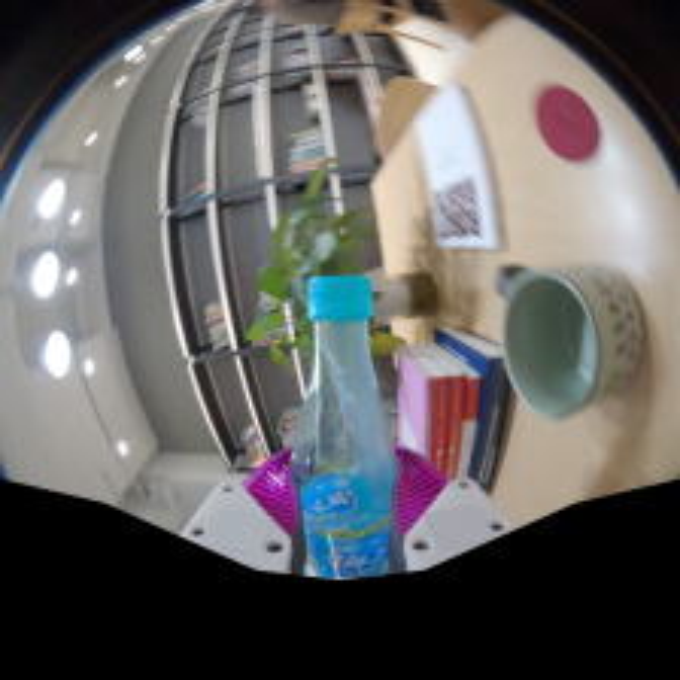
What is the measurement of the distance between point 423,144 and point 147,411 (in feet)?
9.867

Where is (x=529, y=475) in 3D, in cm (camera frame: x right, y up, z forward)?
(23.6, -17.0, 23.2)

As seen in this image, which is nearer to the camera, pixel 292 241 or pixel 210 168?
pixel 292 241

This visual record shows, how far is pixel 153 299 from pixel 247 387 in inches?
45.79

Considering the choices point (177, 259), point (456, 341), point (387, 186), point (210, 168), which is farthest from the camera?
point (177, 259)

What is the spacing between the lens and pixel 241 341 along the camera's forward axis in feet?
5.965

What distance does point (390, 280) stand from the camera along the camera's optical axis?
1.662ft

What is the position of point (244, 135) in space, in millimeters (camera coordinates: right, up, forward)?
(-763, 1608, 1505)

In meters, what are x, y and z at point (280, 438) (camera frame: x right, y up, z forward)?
(-0.543, -0.894, 2.232)

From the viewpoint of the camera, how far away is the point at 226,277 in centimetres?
165.5

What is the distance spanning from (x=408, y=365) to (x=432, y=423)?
91mm

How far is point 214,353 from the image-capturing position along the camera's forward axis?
174.4 cm

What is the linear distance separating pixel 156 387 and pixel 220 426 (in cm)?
79.4

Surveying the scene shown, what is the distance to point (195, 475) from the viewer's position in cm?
197.1

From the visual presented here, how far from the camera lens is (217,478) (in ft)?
6.401

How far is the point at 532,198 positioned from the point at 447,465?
0.354m

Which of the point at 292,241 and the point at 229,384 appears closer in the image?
the point at 292,241

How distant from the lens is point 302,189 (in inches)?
66.12

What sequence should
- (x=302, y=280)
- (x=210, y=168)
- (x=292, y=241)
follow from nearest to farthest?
(x=302, y=280) → (x=292, y=241) → (x=210, y=168)

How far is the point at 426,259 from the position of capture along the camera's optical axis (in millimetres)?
519

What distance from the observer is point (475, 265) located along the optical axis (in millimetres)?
335

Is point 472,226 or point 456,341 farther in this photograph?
point 456,341

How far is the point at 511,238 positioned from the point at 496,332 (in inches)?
5.06
